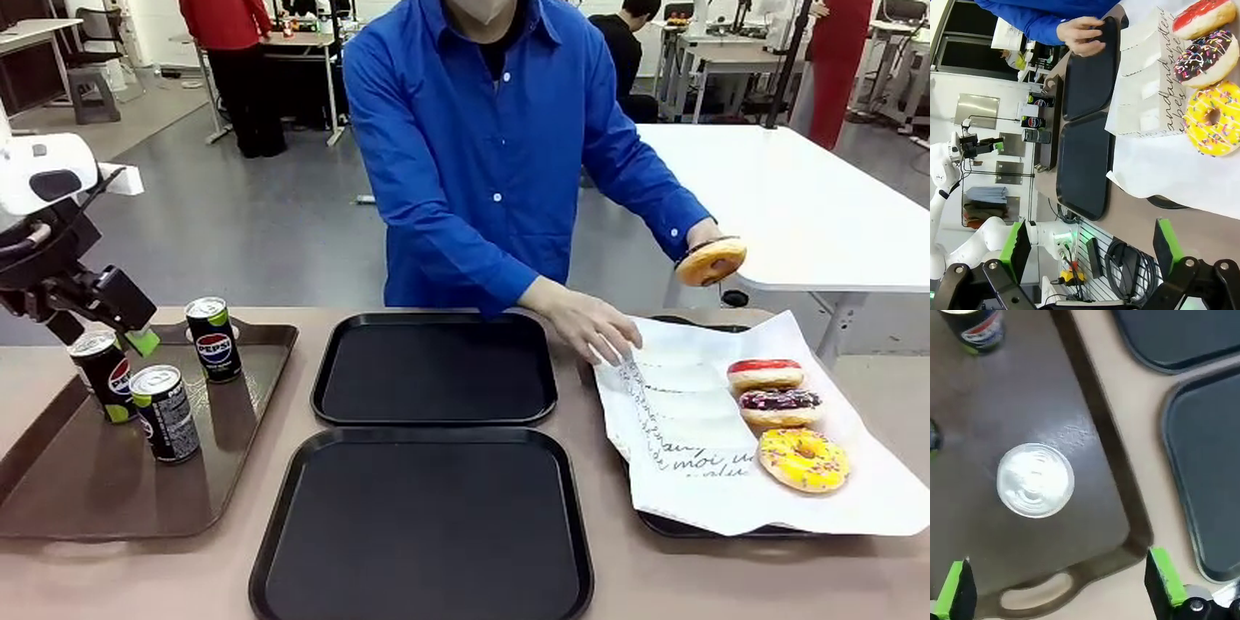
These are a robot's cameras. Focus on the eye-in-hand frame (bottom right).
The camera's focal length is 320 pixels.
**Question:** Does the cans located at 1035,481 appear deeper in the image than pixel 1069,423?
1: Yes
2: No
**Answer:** 2

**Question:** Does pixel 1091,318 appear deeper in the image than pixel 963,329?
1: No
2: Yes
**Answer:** 2

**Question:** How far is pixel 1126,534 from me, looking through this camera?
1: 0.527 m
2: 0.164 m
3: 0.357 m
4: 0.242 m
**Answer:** 3

